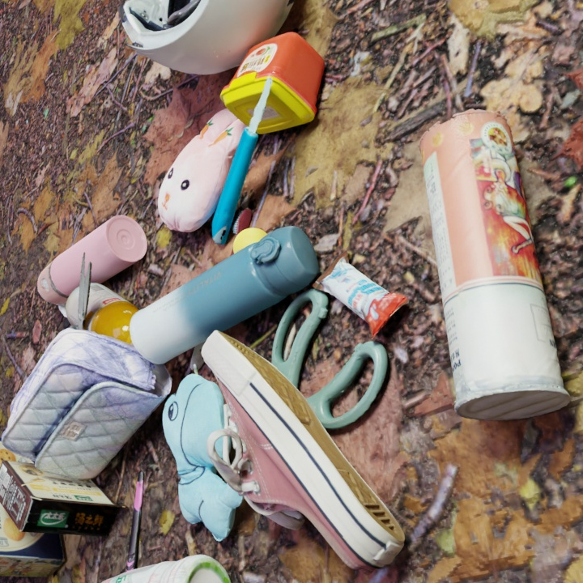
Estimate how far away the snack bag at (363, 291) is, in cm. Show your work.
Edge pixels: (333, 266), (390, 318)
Actual size parallel to the image plane ≈ 6.7 cm
Apparent size = √((390 - 333)² + (318 - 266)²) = 77 px
Focal length ≈ 740 px
Distance = focal length · actual size / apparent size = 740 · 6.7 / 77 = 64.4 cm
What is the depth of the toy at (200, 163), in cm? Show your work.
Edge pixels: (222, 109), (176, 231)
Actual size parallel to the image plane ≈ 15.3 cm
Apparent size = √((222 - 176)² + (231 - 109)²) = 130 px
Distance = focal length · actual size / apparent size = 740 · 15.3 / 130 = 87.1 cm
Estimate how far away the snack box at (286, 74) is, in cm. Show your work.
Edge pixels: (221, 91), (319, 91)
Actual size parallel to the image plane ≈ 10.2 cm
Apparent size = 319 - 221 = 98 px
Distance = focal length · actual size / apparent size = 740 · 10.2 / 98 = 77.0 cm
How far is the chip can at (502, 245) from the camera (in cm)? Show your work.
Edge pixels: (451, 117), (517, 419)
Actual size parallel to the image plane ≈ 21.9 cm
Apparent size = √((517 - 451)² + (419 - 117)²) = 309 px
Distance = focal length · actual size / apparent size = 740 · 21.9 / 309 = 52.4 cm
